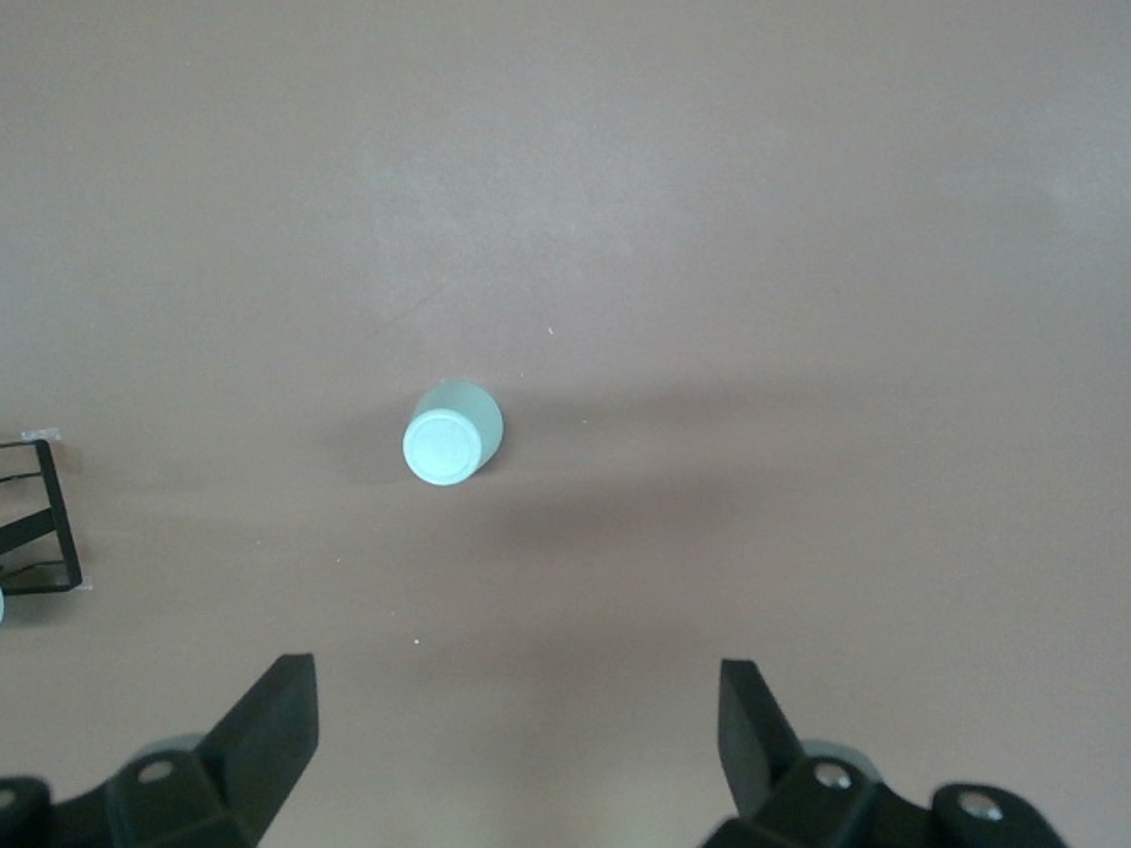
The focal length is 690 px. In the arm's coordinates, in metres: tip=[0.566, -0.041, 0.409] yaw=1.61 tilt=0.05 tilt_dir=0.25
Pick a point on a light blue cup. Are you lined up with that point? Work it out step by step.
Light blue cup: at (453, 433)
Going straight down, the gripper lands at: (547, 418)
Offset right in the picture: about -0.066 m
Offset up in the picture: about 0.003 m
Picture right, in the arm's axes = (cos(yaw), sin(yaw)) = (cos(1.61), sin(1.61)) = (-0.039, 0.999)
Picture up, in the arm's axes = (-sin(yaw), cos(yaw)) = (-0.999, -0.039)
Move = offset right * picture right + offset up * picture up = -0.066 * (-0.039, 0.999) + 0.003 * (-0.999, -0.039) = (0.000, -0.066) m
New position = tip + move = (0.566, -0.041) + (0.000, -0.066) = (0.566, -0.107) m
Distance to move = sqrt(0.000^2 + (-0.066)^2) = 0.066 m
Lined up (within 0.02 m)? 0.066 >= 0.02, so no
